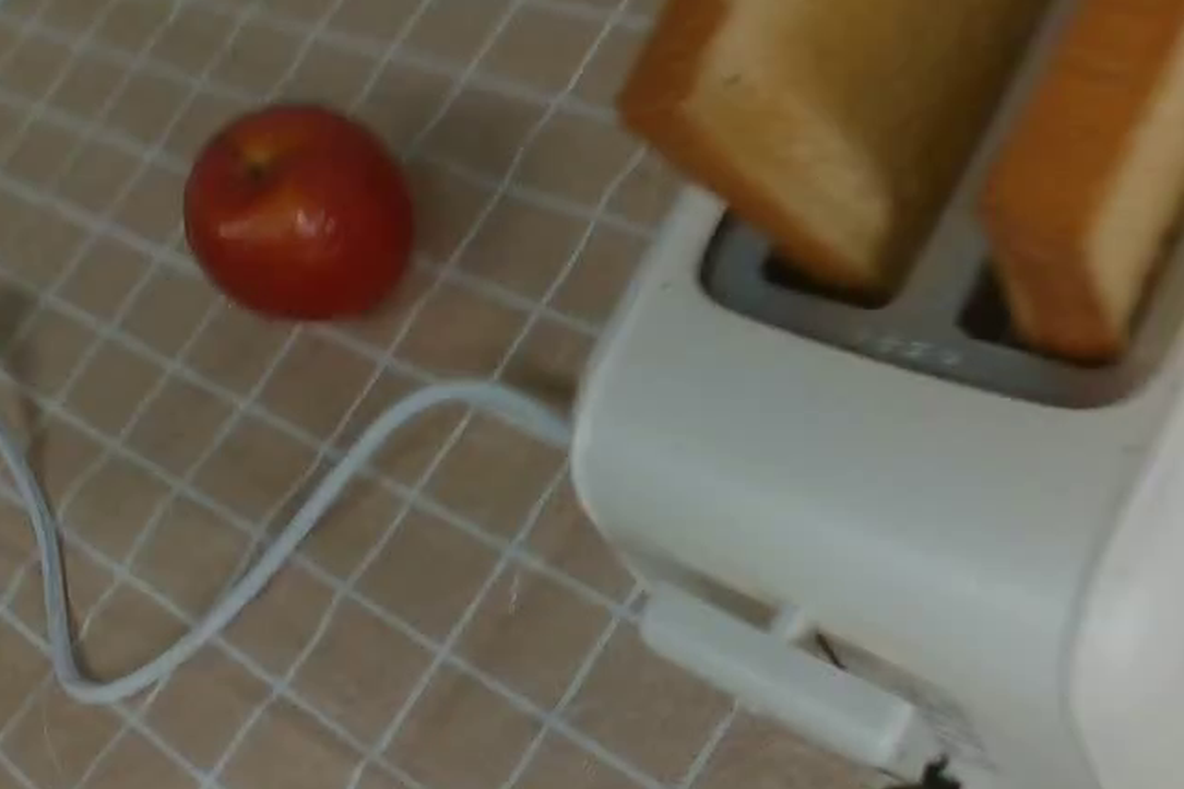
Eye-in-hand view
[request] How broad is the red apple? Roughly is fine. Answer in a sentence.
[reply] To grasp the red apple, the gripper must open about 8 centimetres.
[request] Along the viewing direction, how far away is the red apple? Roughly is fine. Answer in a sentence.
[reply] Seen from the camera, the red apple lies at a depth of 57 centimetres.
